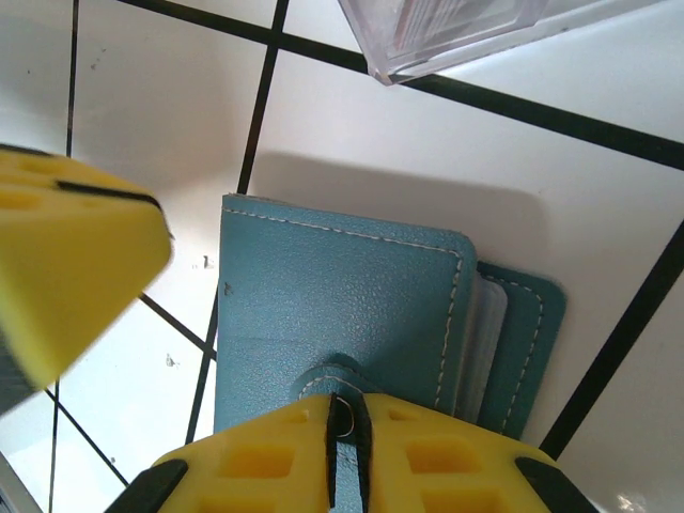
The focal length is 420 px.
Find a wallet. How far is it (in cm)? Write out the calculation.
Position in the image: (347, 305)
Edge pixels: (219, 312), (560, 323)
Apparent size = √((560 - 219)² + (323 - 312)²) = 341 px
Real size ≈ 8.0 cm
Depth = focal length · real size / apparent size = 420 · 8.0 / 341 = 9.9 cm
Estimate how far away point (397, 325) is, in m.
0.085
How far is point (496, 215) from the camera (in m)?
0.087
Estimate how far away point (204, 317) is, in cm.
14.4
